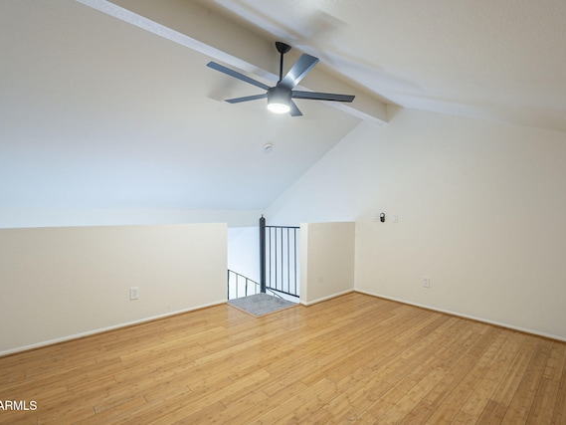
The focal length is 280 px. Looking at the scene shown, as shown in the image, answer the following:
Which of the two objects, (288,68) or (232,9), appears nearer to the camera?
(232,9)

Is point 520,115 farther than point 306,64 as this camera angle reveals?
Yes

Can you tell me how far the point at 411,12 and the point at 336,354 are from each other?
8.15 feet

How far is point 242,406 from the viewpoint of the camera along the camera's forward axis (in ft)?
6.02

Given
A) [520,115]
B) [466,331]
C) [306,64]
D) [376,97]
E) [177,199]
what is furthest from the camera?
[177,199]

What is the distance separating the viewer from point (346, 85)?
3.26 m

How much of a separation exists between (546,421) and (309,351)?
5.26 feet

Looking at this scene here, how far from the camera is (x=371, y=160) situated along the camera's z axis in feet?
14.0

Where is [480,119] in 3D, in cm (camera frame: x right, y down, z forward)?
(228, -106, 324)

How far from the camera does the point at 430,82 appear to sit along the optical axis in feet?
7.35

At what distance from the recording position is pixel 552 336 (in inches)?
111

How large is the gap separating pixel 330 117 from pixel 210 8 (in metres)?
2.34

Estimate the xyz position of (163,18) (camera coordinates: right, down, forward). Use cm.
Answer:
(-80, -130, 188)

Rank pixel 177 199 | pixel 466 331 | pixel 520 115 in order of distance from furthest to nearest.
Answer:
pixel 177 199
pixel 466 331
pixel 520 115

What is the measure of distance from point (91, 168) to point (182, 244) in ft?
4.65

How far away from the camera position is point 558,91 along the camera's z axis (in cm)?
162

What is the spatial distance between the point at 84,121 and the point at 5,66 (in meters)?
0.69

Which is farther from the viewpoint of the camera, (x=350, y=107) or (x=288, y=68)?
(x=350, y=107)

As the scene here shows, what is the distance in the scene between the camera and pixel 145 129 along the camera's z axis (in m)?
3.09

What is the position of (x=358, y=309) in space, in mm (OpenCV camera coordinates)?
(984, 1254, 3660)

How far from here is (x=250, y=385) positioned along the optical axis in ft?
6.72

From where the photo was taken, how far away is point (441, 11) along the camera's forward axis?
1.19m

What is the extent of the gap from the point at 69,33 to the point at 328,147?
3.59 m
